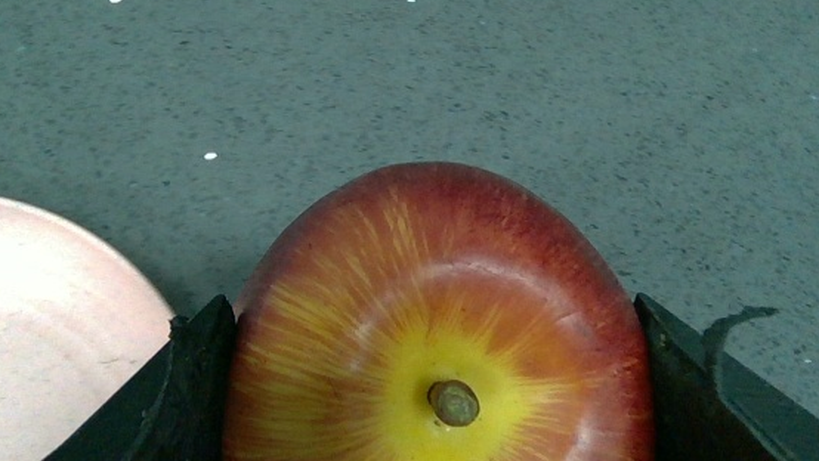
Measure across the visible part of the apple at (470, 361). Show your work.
Real size ≈ 6.0 cm
Endpoints: (235, 361), (643, 361)
Apparent size = 643 − 235 = 408 px
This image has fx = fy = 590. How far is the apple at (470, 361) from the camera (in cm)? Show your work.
Distance from the camera = focal length × real size / apparent size = 590 × 6.0 / 408 = 8.7 cm
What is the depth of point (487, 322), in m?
0.084
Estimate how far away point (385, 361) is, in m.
0.083
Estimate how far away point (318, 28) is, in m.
0.306
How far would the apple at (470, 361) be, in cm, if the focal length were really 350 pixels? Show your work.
Distance from the camera = focal length × real size / apparent size = 350 × 6.0 / 408 = 5.1 cm
